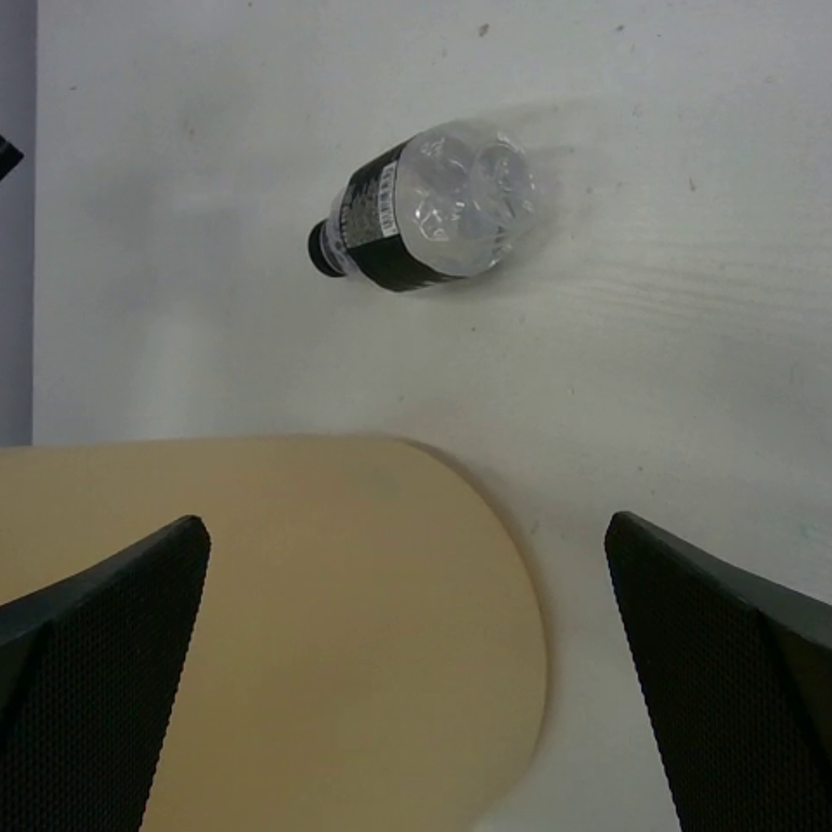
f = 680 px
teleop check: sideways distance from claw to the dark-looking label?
left 0.7 inches
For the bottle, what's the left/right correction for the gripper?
right 0.5 inches
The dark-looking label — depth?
11.4 inches
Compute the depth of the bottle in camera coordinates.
10.4 inches
